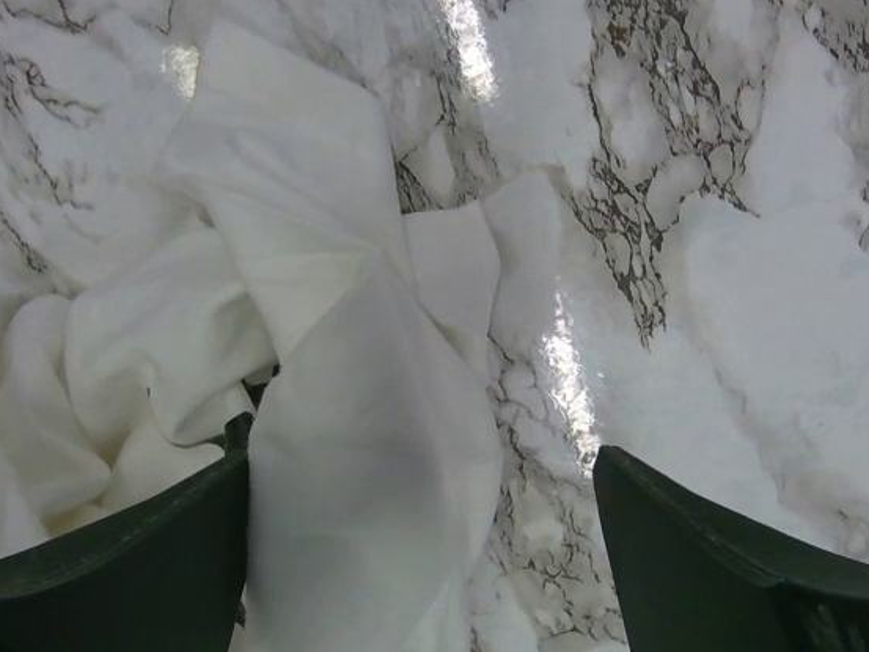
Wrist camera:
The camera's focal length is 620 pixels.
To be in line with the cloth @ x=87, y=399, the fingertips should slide 10.2 centimeters to the left.
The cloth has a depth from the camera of 18.1 centimeters.
